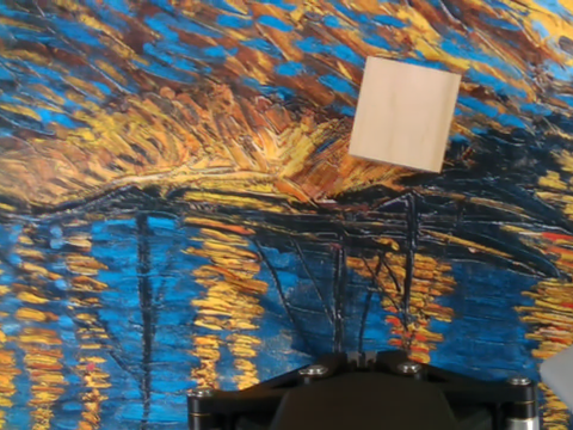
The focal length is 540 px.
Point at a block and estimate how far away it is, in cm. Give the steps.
Position in the image: (407, 93)
Edges: (394, 164), (414, 66)
Size in the image = sqrt((414 - 394)^2 + (164 - 66)^2) = 100 px
True size: about 6.2 cm
Depth = focal length * true size / size in the image = 540 * 6.2 / 100 = 33.5 cm
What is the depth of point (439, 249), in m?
0.41
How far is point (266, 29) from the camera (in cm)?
38.9
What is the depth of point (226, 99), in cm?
39.3
